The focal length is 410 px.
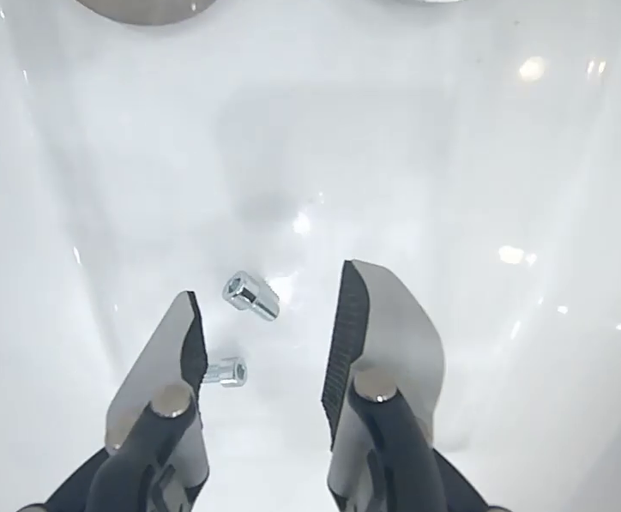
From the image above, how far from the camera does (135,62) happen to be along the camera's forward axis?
0.124m

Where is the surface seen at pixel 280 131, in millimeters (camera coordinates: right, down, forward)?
(-11, -40, 137)

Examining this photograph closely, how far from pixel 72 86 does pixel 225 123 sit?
50mm

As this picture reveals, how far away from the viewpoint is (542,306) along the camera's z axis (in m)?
0.173

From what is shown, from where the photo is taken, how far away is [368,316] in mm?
101

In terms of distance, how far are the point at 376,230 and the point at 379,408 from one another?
0.282 feet

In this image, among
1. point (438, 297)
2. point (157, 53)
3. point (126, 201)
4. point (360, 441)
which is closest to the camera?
point (360, 441)

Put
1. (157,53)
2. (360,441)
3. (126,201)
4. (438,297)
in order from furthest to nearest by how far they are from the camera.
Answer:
(438,297) > (126,201) > (157,53) > (360,441)

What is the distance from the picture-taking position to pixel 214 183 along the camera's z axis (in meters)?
0.146

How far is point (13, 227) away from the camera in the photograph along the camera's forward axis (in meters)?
0.152

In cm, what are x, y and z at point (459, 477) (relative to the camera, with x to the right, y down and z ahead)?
(2.7, 4.1, 7.6)

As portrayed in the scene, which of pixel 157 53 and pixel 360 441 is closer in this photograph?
pixel 360 441

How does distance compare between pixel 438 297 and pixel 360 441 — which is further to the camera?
pixel 438 297

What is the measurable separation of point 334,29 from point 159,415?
4.42 inches

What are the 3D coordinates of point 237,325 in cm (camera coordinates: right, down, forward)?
(-3.3, 3.2, 17.9)

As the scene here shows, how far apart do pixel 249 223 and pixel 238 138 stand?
32 mm

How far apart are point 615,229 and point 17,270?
0.777 feet

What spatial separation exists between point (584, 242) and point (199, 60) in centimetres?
15.3

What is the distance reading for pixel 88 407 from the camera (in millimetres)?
205

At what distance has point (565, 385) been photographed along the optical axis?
19.9cm

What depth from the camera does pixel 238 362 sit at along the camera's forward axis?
0.189 m

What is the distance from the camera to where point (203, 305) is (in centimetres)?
17.3

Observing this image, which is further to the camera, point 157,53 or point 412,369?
point 157,53
